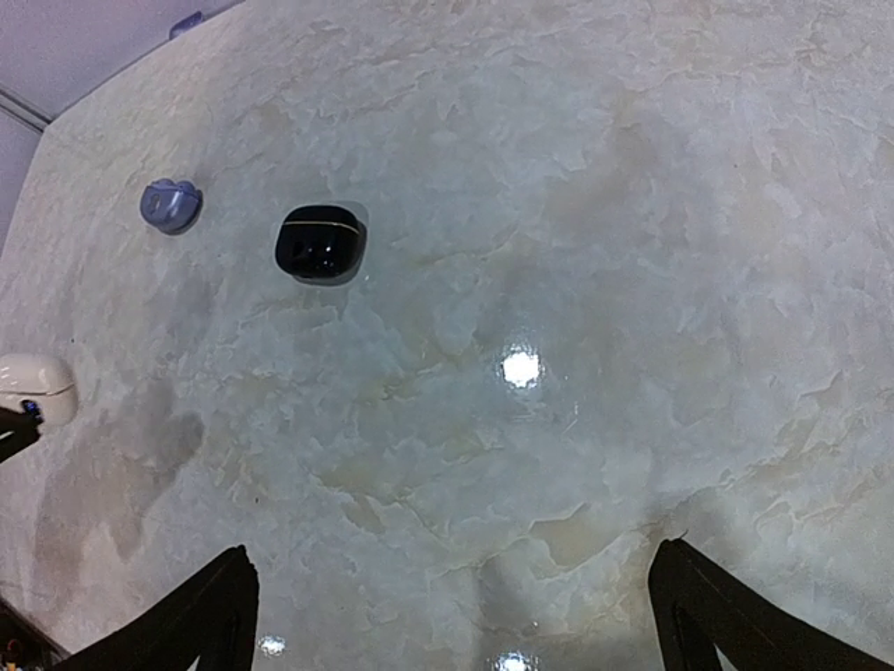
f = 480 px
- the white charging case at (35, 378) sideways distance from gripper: Left 21.9 cm
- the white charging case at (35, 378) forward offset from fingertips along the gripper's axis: 9.7 cm
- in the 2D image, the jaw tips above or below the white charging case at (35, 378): Below
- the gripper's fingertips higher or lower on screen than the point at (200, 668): Higher
